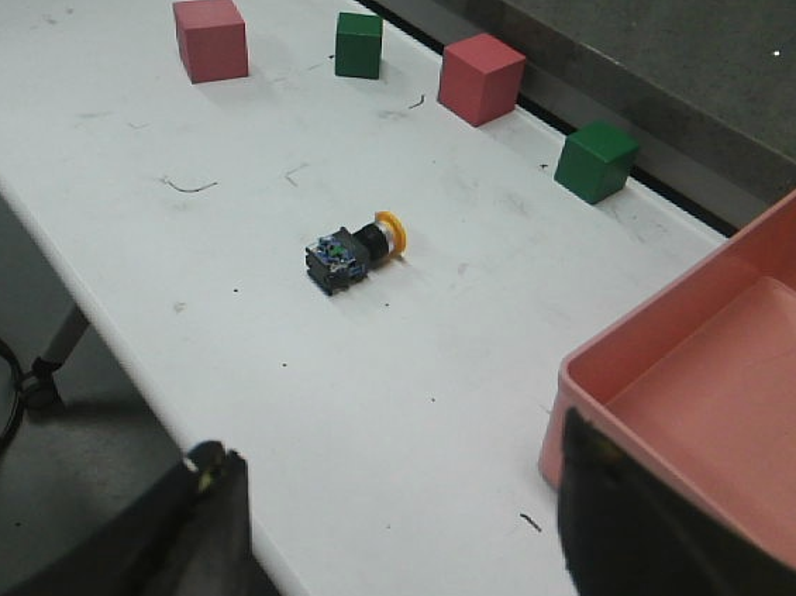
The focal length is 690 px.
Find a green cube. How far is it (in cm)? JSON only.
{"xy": [598, 154], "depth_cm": 61.0}
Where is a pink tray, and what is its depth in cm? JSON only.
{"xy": [714, 382], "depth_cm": 50.4}
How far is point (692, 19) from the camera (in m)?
0.702
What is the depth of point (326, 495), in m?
0.426
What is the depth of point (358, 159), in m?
0.658
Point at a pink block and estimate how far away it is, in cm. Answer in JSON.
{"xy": [210, 24], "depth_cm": 68.6}
